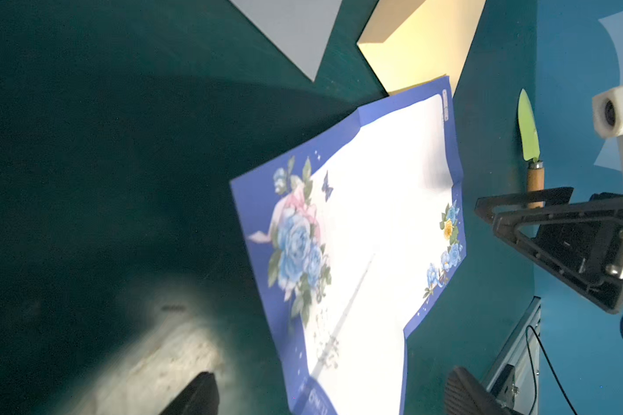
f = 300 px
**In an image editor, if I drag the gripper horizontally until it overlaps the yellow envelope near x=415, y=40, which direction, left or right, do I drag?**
right

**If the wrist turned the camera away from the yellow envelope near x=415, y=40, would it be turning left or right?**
left

